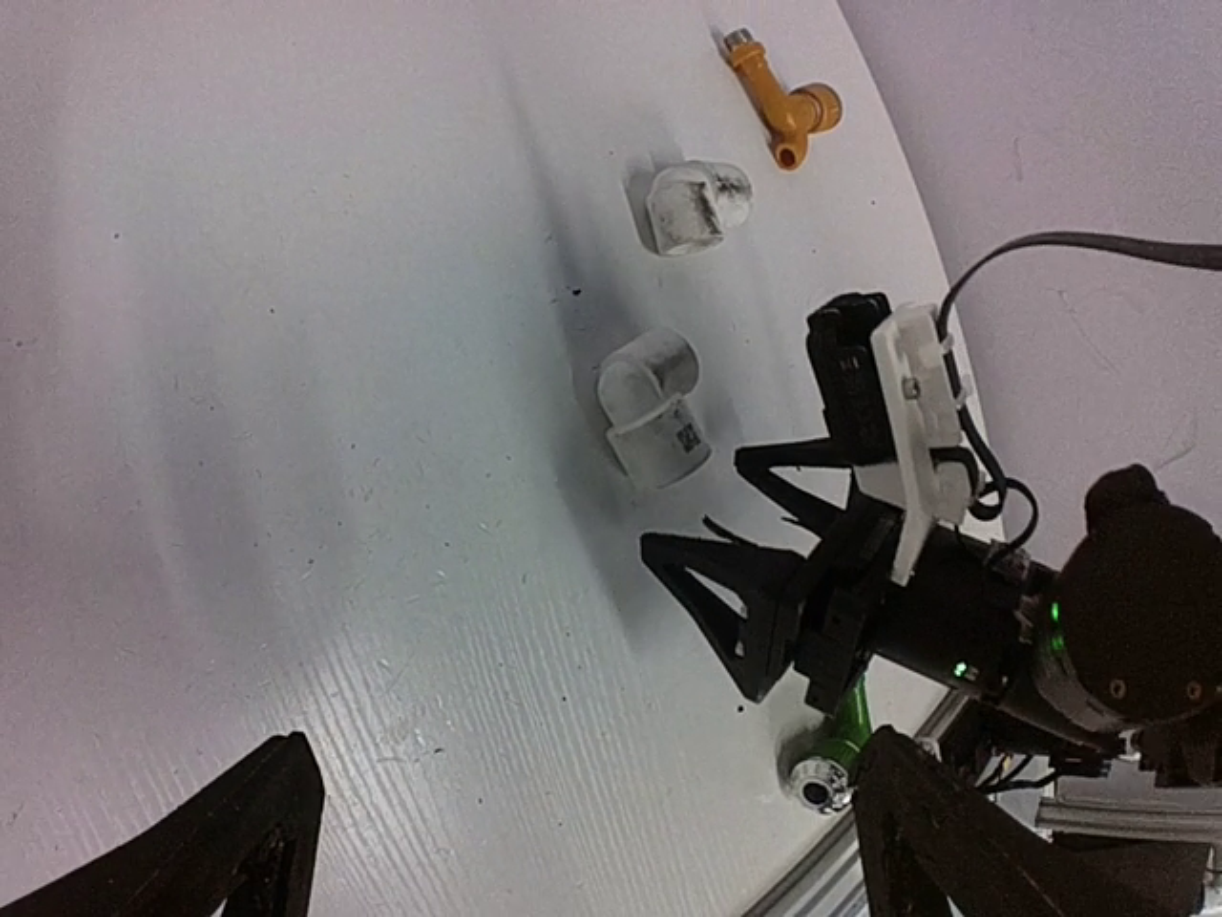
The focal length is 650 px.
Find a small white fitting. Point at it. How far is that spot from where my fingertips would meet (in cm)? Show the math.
Where the fingertips would meet: at (597, 776), depth ≈ 9.4 cm
Small white fitting: at (655, 438), depth ≈ 26.1 cm
Forward = object depth - fingertip depth = 26.1 - 9.4 = 16.7 cm
Right of the fingertips ≈ 2.4 cm
Down from the fingertips ≈ -5.5 cm
Distance = √(forward² + right² + down²) = √(16.7² + 2.4² + (-5.5)²) = 17.7 cm
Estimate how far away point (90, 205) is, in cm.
16.8
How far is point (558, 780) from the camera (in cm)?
24.5
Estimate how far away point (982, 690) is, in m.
0.196
